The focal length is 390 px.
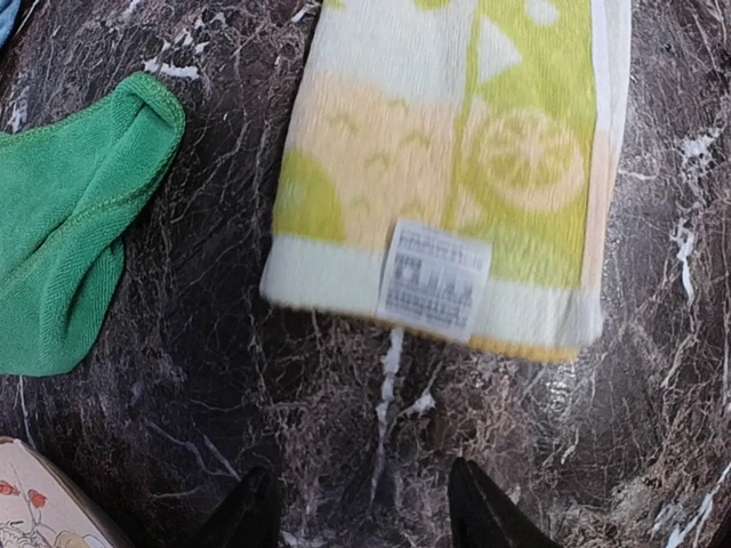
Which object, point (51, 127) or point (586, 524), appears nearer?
point (586, 524)

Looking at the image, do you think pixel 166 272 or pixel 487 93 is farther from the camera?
pixel 166 272

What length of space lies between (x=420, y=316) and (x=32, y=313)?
17.6 centimetres

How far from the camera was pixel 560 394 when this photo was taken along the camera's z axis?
12.4 centimetres

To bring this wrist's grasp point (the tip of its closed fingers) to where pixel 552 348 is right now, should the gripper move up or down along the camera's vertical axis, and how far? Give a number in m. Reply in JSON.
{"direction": "up", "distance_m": 0.029}

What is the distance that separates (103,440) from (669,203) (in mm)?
282

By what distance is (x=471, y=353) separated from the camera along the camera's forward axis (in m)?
0.131

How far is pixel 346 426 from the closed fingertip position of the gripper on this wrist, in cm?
4.8

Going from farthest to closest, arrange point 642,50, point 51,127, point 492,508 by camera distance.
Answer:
point 51,127
point 642,50
point 492,508

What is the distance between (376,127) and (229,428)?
0.427 feet

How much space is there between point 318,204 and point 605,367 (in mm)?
119

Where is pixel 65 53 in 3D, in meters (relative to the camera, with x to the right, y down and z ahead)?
(-0.182, -0.139, 0.171)

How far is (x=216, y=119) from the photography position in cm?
14.8

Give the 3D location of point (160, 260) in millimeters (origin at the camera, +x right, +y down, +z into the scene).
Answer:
(-84, -6, 154)

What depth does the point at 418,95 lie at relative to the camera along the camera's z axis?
0.401 ft

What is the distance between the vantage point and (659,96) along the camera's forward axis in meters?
0.113

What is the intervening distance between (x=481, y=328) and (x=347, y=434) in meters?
0.064

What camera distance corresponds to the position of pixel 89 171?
0.148m

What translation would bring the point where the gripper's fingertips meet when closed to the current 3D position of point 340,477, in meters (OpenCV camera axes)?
(-0.008, 0.026, 0.048)

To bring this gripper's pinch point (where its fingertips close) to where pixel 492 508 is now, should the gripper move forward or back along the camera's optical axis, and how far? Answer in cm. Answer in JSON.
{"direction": "back", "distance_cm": 2.7}

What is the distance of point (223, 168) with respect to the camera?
148 millimetres

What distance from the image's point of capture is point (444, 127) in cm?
12.1

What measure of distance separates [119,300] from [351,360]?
0.111m

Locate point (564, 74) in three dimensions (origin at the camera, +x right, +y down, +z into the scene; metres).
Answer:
(0.074, -0.071, 0.113)

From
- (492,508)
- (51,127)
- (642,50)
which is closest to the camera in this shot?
(492,508)

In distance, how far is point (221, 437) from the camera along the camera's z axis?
0.492 ft
